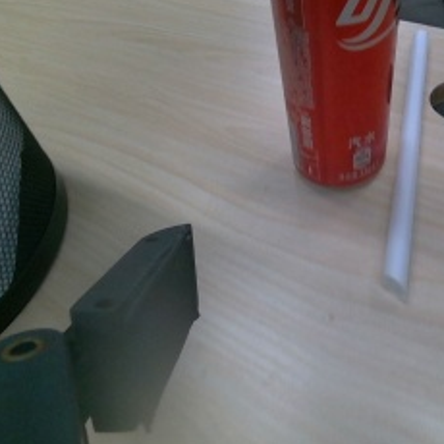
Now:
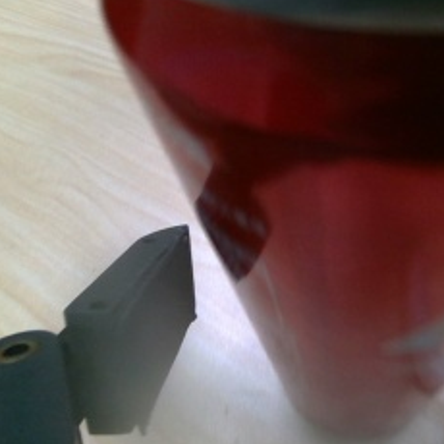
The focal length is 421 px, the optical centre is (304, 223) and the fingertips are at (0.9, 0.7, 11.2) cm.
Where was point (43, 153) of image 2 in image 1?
[128, 83]
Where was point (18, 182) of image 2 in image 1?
[114, 99]
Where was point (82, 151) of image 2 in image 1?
[154, 80]
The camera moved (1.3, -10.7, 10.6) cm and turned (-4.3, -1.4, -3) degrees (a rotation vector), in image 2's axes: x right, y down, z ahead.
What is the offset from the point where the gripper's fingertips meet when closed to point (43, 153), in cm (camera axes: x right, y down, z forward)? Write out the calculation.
In image 1: (128, 83)
Lens distortion: small
With the camera's turn undone = (128, 83) rotated by (4.3, 1.4, 3) degrees = (144, 39)
Disparity in y = 39 - 153 = -114 px
Pixels from centre = 39 - 223 = -184 px
Depth = (focal length * move down - pixels from centre * move ahead) / disparity = (421 * (-10.7) - (-184) * 10.6) / (-114) = (-4504.7 - (-1950.4)) / (-114) = -2554.3 / (-114) = 22.4 cm
Right of the camera = (x - centre x) * depth / focal length = (43 - 304) * 22.4 / 421 = -13.9 cm
Down from the camera = (y - centre y) * depth / focal length = (153 - 223) * 22.4 / 421 = -3.7 cm
Offset = (right, down, depth) - fingertips = (-13.9, -3.7, 22.4) - (0.9, 0.7, 11.2) = (-14.8, -4.4, 11.2) cm
Between the fingers? no
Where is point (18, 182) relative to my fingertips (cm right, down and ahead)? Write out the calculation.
In image 1: (114, 99)
Lens distortion: small
With the camera's turn undone = (114, 99) rotated by (4.3, 1.4, 3) degrees = (129, 56)
Disparity in y = 56 - 182 = -126 px
Pixels from centre = 56 - 223 = -167 px
Depth = (focal length * move down - pixels from centre * move ahead) / disparity = (421 * (-10.7) - (-167) * 10.6) / (-126) = (-4504.7 - (-1770.2)) / (-126) = -2734.5 / (-126) = 21.7 cm
Right of the camera ~ -14.9 cm
Down from the camera ~ -2.1 cm
Offset = (right, down, depth) - fingertips = (-14.9, -2.1, 21.7) - (0.9, 0.7, 11.2) = (-15.8, -2.8, 10.5) cm
Between the fingers? no
